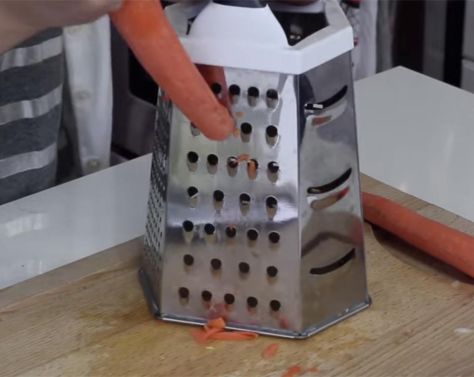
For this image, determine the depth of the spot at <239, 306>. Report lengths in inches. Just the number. 34.0
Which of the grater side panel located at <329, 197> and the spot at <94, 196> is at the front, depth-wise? grater side panel located at <329, 197>
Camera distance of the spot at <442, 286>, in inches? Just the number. 35.5
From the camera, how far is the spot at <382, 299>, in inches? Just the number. 35.0
